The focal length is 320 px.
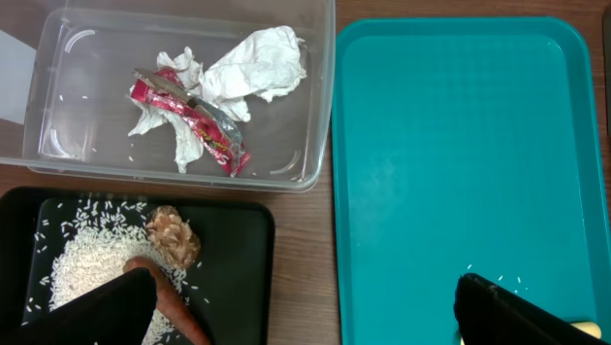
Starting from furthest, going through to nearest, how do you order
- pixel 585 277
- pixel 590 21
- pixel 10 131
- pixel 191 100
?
pixel 590 21, pixel 585 277, pixel 10 131, pixel 191 100

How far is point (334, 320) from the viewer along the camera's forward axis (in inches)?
13.32

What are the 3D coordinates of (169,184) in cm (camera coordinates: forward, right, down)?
(34.6, -15.0, 1.3)

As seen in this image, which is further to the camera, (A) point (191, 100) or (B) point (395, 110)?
(B) point (395, 110)

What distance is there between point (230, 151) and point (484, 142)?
0.29 meters

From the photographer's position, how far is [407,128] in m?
0.36

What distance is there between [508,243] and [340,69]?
0.28 m

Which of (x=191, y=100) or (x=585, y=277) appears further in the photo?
(x=585, y=277)

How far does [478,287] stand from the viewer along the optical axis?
0.276 ft

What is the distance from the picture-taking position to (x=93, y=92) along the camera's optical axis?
35.2 cm

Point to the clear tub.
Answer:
(320,106)

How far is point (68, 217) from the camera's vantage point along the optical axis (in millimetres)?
339

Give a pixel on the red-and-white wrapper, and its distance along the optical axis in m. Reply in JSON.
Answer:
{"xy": [194, 120], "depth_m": 0.324}

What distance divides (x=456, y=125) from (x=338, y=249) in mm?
197

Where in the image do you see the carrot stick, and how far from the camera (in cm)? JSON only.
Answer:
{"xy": [175, 304], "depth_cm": 31.7}

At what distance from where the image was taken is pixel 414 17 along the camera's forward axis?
37.9 cm

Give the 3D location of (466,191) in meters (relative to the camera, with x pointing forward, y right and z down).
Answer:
(0.357, 0.184, 0.022)

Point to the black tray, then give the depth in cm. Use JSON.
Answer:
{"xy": [242, 260], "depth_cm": 34.1}

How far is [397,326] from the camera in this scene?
0.34 metres

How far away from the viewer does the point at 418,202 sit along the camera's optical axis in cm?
35.4

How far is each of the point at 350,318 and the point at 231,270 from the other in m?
0.14
